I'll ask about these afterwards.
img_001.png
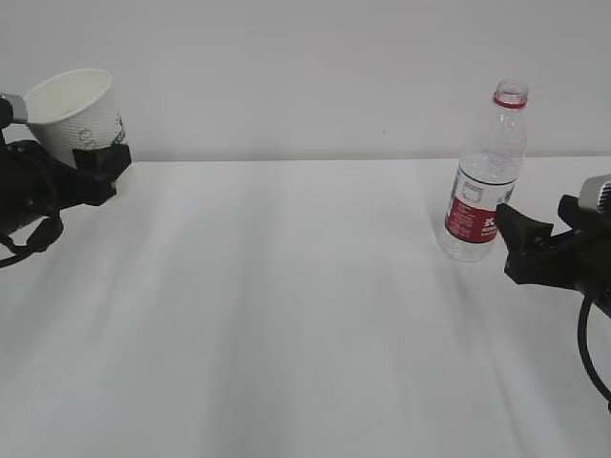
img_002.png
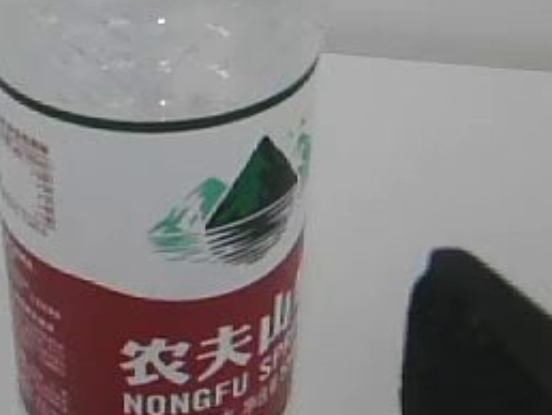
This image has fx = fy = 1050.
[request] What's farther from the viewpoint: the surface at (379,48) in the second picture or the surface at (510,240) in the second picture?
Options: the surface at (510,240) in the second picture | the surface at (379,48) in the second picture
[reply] the surface at (379,48) in the second picture
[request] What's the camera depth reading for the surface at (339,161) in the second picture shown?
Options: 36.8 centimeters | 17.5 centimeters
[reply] 36.8 centimeters
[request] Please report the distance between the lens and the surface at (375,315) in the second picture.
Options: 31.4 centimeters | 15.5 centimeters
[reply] 31.4 centimeters
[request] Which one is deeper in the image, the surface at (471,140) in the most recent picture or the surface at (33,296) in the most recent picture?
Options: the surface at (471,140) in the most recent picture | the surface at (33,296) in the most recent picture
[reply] the surface at (471,140) in the most recent picture
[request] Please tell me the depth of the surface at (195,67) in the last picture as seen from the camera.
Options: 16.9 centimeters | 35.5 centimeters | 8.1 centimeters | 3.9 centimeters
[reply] 16.9 centimeters
